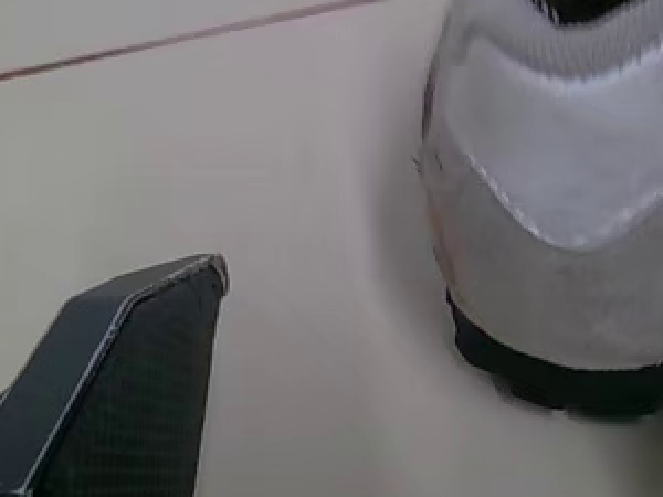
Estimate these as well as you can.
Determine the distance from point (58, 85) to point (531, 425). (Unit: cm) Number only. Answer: 13.8
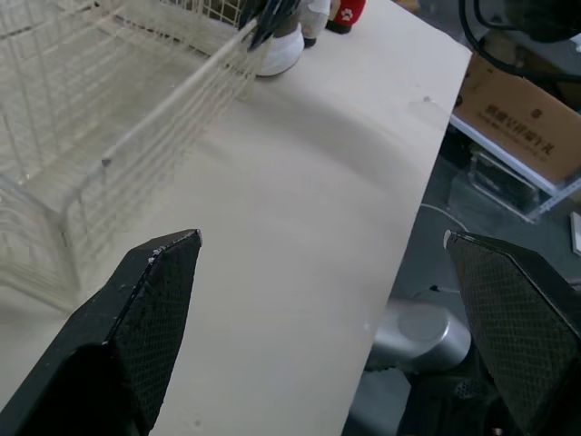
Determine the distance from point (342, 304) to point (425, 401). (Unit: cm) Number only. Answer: 18.8
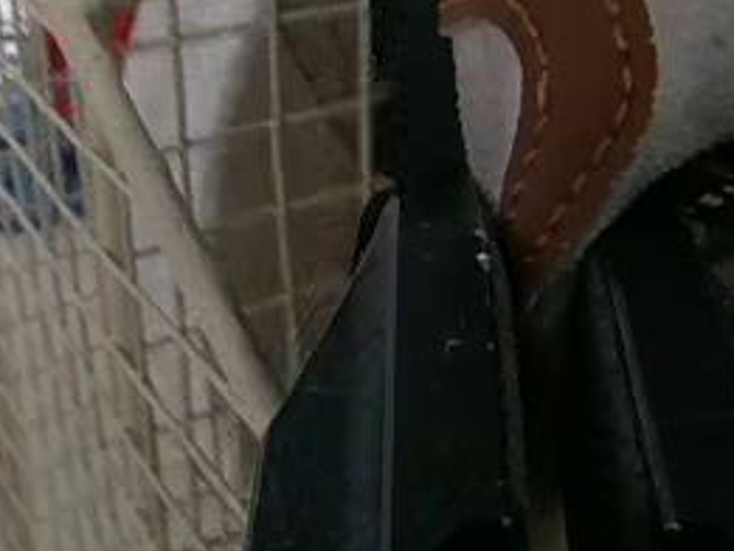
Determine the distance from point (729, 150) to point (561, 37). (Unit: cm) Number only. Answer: 1.5
